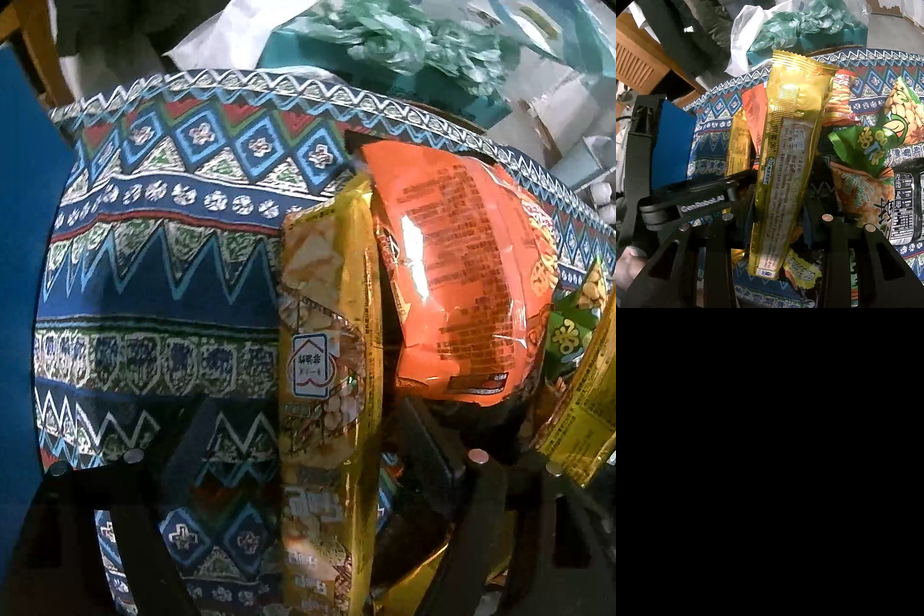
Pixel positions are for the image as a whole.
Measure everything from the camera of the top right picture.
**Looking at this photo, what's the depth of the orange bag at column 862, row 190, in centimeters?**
10.8 centimeters

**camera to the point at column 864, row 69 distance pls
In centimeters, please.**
17.1 centimeters

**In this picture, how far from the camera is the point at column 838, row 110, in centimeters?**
14.7 centimeters

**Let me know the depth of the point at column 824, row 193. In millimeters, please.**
171 millimeters

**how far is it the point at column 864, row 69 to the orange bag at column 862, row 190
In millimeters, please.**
194 millimeters

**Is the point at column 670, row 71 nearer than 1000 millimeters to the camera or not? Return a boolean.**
true

